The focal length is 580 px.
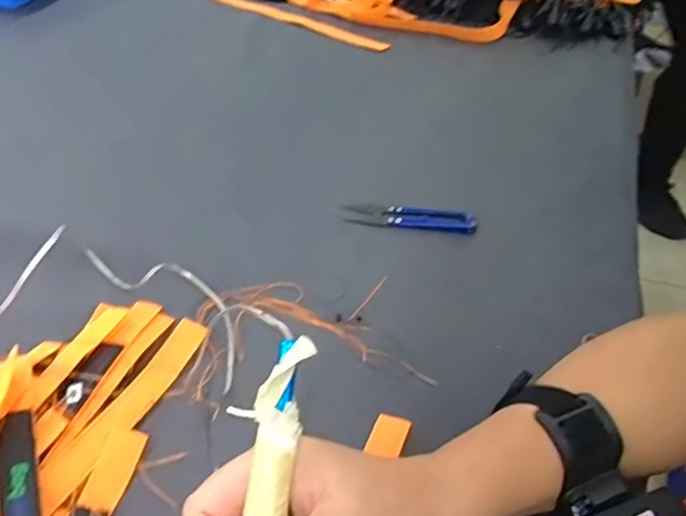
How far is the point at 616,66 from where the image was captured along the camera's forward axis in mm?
811

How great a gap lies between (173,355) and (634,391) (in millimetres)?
276

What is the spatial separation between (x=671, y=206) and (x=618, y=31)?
3.329 ft

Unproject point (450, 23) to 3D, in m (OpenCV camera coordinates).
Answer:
(0.151, -0.330, 0.813)

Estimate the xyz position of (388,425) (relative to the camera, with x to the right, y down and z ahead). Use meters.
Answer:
(0.028, 0.103, 0.355)

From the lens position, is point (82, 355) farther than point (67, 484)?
Yes

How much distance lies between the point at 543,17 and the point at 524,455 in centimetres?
75.1

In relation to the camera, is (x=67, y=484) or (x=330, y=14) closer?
(x=67, y=484)

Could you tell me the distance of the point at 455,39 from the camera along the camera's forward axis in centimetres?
80.9

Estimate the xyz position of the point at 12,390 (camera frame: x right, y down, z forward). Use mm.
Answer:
(-189, 75, 329)

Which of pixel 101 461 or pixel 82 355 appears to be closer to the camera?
pixel 101 461

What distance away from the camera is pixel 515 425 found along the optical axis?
0.963 ft

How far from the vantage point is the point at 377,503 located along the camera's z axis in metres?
0.246

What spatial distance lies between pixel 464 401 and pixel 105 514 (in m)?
0.224

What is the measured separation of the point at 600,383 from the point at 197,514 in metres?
0.221

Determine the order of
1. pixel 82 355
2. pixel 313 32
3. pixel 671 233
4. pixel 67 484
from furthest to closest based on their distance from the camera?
pixel 671 233 → pixel 313 32 → pixel 82 355 → pixel 67 484

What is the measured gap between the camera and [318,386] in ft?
1.281

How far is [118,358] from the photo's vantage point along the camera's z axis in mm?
366

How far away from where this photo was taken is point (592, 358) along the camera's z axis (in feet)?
1.100

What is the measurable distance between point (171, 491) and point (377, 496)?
0.427 ft

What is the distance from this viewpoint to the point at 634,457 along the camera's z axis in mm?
308

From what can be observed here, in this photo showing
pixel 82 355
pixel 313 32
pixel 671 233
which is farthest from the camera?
pixel 671 233

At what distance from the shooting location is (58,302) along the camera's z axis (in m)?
0.408
